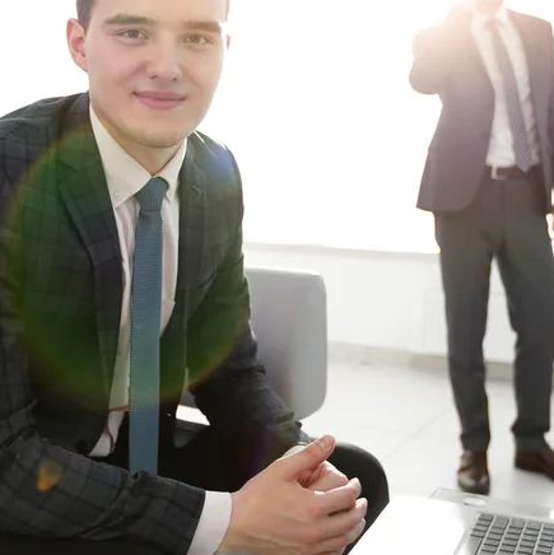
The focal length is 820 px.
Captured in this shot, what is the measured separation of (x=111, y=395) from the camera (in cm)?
118

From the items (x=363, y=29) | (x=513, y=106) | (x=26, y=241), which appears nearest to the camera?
(x=26, y=241)

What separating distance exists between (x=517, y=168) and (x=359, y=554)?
197cm

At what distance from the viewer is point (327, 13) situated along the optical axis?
4.80 metres

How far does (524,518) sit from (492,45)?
6.53 feet

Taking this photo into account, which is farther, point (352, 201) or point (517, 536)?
point (352, 201)

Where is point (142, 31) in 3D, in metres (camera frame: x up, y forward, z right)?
(0.34, 1.12, -0.19)

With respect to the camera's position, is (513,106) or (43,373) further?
(513,106)

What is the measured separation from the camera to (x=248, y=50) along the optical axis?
16.5 ft

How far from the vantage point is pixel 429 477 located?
2.89 meters

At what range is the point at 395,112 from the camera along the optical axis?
467cm

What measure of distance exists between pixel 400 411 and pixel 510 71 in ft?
5.46

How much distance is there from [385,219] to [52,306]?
3.85 metres

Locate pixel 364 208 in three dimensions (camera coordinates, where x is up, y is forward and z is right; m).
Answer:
(0.41, 4.84, 0.52)

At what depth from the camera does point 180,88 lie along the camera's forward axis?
113 cm

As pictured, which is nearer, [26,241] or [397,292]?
[26,241]

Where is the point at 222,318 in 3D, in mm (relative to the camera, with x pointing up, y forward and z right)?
(-68, 1355, -90)

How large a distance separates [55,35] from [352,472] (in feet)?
17.0

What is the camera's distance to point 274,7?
4938 millimetres

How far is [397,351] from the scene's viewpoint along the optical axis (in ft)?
15.7

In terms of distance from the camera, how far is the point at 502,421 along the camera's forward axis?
3.67m

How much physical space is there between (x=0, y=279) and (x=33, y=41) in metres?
5.30

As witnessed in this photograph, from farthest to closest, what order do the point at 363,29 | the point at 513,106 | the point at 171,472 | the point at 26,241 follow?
1. the point at 363,29
2. the point at 513,106
3. the point at 171,472
4. the point at 26,241
